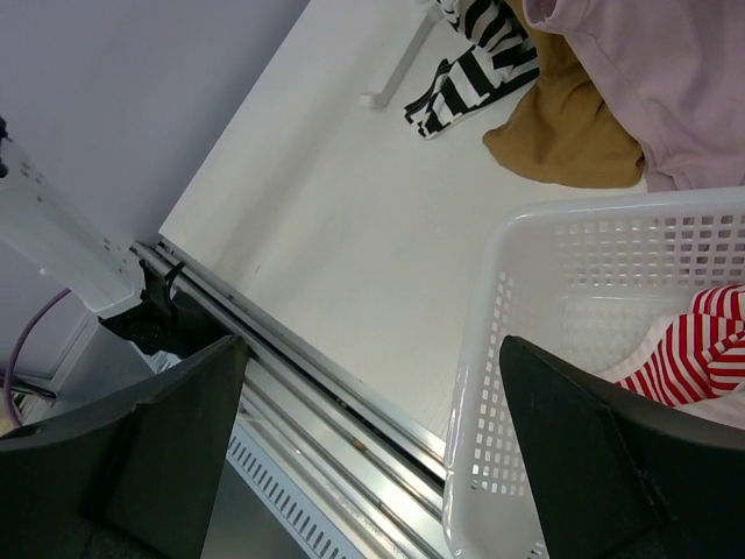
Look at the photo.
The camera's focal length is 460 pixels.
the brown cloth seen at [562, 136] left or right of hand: right
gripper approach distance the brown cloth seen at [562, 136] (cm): 31.7
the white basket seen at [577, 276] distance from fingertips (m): 0.299
